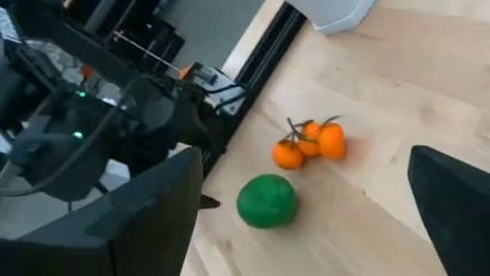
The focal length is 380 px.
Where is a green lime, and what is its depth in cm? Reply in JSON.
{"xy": [268, 197], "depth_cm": 46.1}
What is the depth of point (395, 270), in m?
0.363
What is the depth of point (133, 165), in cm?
41.6
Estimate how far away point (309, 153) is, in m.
0.493
